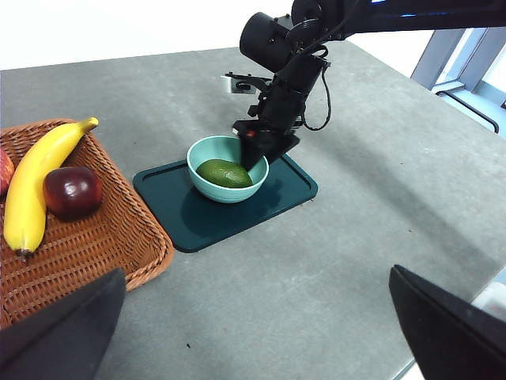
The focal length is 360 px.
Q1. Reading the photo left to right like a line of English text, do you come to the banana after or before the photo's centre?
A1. Before

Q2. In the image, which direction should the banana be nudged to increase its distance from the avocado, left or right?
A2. Left

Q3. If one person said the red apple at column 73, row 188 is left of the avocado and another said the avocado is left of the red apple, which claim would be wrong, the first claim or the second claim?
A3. The second claim

